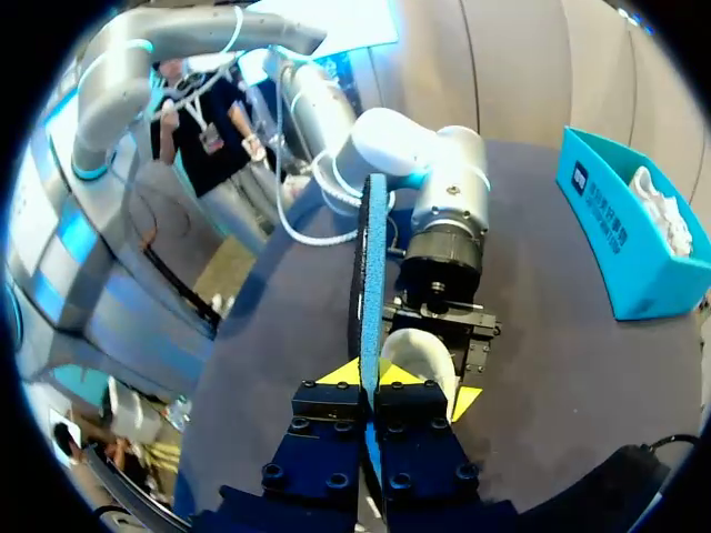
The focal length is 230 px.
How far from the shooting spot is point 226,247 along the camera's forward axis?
2032 millimetres

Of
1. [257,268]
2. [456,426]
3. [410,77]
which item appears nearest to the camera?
[456,426]

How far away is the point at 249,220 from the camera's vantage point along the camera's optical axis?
1061mm

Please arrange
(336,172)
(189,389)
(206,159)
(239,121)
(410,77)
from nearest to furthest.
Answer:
(336,172) → (189,389) → (206,159) → (239,121) → (410,77)

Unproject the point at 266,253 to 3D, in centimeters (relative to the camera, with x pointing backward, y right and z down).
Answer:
(-45.1, -21.8, -4.1)

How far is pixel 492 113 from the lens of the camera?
3.867 feet

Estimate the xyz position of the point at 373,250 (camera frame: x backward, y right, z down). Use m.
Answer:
(-0.096, 0.001, -0.010)

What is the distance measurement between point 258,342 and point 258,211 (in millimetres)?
1002

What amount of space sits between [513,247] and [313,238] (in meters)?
0.357

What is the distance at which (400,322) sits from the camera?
0.234 metres

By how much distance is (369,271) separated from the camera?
0.095m

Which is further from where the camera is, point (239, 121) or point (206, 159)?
point (239, 121)

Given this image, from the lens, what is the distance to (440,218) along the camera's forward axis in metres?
0.236

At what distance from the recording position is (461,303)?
0.690 feet

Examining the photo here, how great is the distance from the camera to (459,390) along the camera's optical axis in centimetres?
18.2

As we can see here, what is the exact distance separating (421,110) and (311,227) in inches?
62.59

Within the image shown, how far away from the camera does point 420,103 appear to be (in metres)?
1.393

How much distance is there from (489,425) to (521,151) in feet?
2.175

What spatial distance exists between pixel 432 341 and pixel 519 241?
11.16 inches

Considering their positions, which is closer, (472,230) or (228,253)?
(472,230)

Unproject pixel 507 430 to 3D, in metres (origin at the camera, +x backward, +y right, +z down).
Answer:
(-0.173, 0.143, 0.165)

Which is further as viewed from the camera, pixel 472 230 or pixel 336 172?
pixel 336 172

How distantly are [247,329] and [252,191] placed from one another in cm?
92.4
